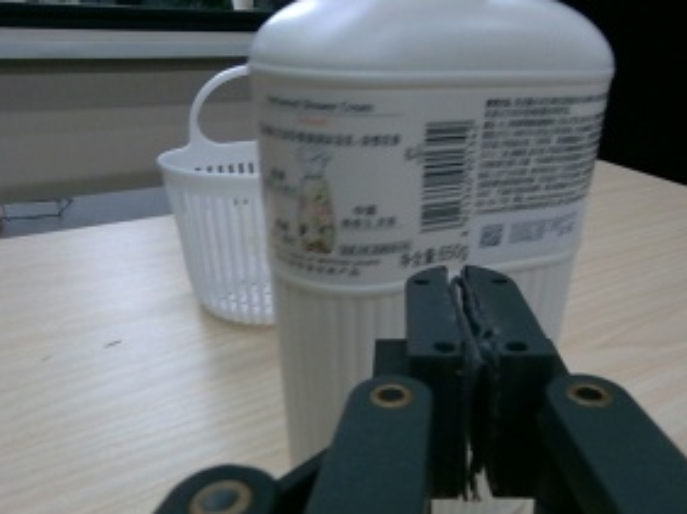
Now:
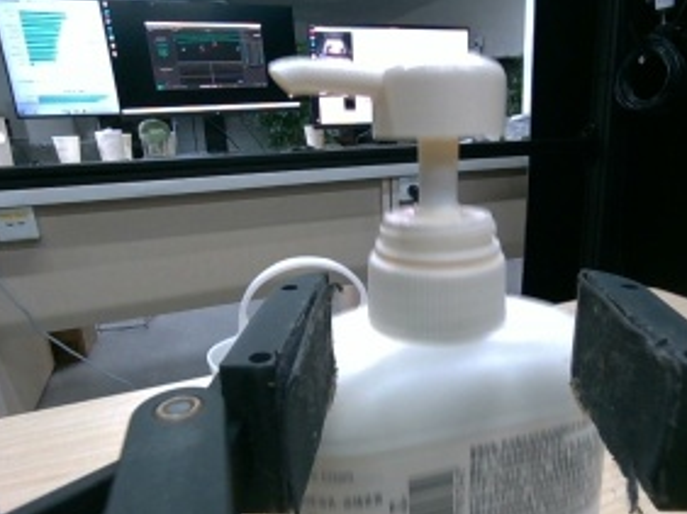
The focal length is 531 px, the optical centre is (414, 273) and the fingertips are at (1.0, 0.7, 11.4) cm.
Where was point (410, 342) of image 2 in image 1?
out of view
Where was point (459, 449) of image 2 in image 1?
[476, 100]
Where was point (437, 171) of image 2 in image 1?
out of view
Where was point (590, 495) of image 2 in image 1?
[584, 184]
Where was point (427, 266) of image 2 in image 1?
out of view
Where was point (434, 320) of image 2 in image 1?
out of view
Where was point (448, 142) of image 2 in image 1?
out of view
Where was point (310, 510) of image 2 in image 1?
[325, 149]
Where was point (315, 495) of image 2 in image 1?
[332, 131]
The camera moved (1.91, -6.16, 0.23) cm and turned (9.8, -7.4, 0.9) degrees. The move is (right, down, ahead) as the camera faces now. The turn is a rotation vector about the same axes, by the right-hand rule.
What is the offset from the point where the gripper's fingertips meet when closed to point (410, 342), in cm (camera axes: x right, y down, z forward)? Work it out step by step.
In image 1: out of view, so can't triangulate
Depth by eye ≈ 12.8 cm
Right of the camera = (x - centre x) · depth / focal length = (410 - 414) · 12.8 / 531 = -0.1 cm
Down from the camera = (y - centre y) · depth / focal length = (342 - 273) · 12.8 / 531 = 1.7 cm
Offset = (right, down, depth) - fingertips = (-0.1, 1.7, 12.8) - (1.0, 0.7, 11.4) = (-1.1, 1.0, 1.4) cm
Between the fingers? maybe
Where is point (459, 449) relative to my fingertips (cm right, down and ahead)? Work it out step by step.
In image 1: (476, 100)
Lens distortion: small
Corrected for the turn = (476, 100) rotated by (-9.8, 7.4, -0.9) degrees = (541, 192)
Disparity in y = 192 - 449 = -257 px
Pixels from centre = 192 - 273 = -81 px
Depth = (focal length · move down - pixels from centre · move ahead) / disparity = (531 · (-6.16) - (-81) · 0.23) / (-257) = (-3270.96 - (-18.63)) / (-257) = -3252.33 / (-257) = 12.7 cm
Right of the camera = (x - centre x) · depth / focal length = (459 - 414) · 12.7 / 531 = 1.1 cm
Down from the camera = (y - centre y) · depth / focal length = (449 - 273) · 12.7 / 531 = 4.2 cm
Offset = (right, down, depth) - fingertips = (1.1, 4.2, 12.7) - (1.0, 0.7, 11.4) = (0.1, 3.5, 1.3) cm
Between the fingers? no
